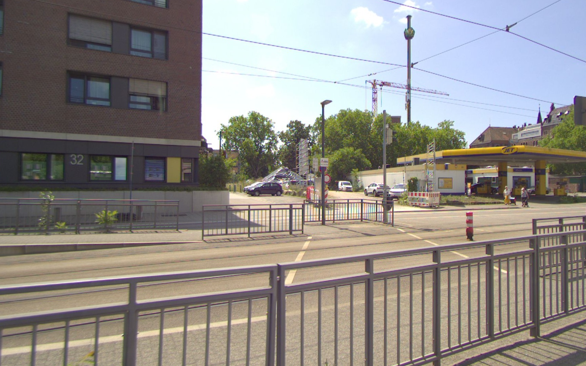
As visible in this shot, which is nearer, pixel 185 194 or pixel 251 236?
pixel 251 236

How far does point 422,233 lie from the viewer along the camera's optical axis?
1098 cm

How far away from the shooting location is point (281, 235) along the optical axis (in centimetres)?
1047

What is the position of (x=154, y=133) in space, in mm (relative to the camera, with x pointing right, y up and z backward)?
(-7886, 2702, -20497)

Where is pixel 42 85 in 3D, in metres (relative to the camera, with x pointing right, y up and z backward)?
(-12.60, 4.73, -18.26)

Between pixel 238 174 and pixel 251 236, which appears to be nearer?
pixel 251 236

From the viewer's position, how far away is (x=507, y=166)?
6330 cm

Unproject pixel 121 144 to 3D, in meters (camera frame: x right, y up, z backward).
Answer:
(-9.40, 2.05, -19.84)

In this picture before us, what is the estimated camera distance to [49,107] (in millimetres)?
18386

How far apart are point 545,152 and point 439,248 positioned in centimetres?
4400

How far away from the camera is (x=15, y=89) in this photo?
58.3 ft

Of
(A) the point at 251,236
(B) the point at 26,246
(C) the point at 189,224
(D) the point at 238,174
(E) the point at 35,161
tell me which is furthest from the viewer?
(D) the point at 238,174

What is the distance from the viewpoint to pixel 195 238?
992 cm

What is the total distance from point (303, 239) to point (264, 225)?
2.11m

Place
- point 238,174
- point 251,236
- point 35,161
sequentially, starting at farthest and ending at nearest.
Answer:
point 238,174
point 35,161
point 251,236

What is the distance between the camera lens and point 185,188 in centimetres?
2020

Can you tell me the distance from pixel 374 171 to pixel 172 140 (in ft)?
130

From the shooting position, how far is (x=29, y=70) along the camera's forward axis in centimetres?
1799

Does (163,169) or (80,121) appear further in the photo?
(163,169)

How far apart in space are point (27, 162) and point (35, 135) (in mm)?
1370

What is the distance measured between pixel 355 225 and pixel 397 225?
1.55 meters

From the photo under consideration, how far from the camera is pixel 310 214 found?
1758cm

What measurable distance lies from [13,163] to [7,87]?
3532mm
